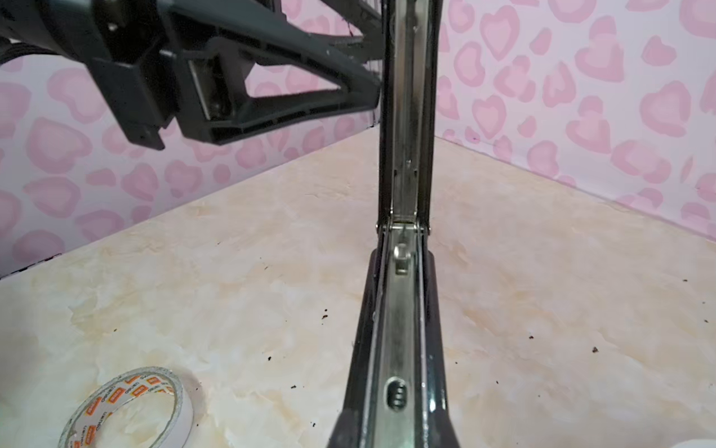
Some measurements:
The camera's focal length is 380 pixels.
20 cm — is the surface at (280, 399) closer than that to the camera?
No
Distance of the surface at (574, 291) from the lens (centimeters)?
Close to 39.7 cm.
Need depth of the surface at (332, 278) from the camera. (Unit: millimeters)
I'd say 459 mm.
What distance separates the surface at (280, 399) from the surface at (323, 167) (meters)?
approx 0.417 m
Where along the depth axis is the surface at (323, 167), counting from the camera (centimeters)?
Estimated at 68.7 cm.
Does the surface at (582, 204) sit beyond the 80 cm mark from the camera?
No
